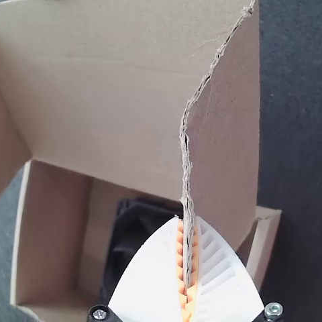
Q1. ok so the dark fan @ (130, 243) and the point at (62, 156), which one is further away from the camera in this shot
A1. dark fan @ (130, 243)

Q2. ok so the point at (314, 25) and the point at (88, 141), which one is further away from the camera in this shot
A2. point at (314, 25)

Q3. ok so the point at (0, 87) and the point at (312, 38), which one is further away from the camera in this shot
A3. point at (312, 38)

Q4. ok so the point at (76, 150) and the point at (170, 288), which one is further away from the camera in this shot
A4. point at (76, 150)

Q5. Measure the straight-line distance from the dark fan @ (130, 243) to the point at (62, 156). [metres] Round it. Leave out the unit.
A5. 0.09

